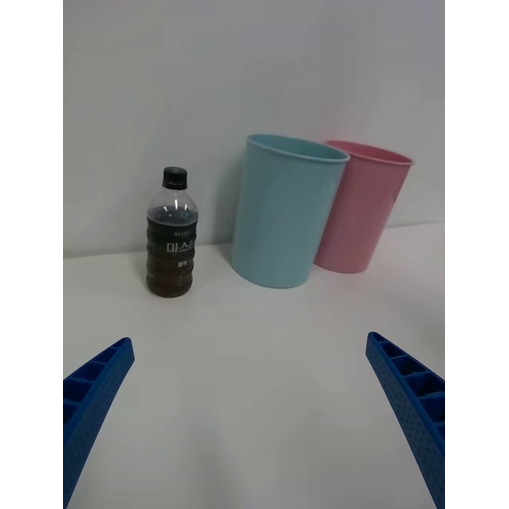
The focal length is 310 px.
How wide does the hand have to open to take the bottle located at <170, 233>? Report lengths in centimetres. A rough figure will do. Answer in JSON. {"value_cm": 7}
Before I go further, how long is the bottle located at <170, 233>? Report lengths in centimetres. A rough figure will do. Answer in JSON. {"value_cm": 19}
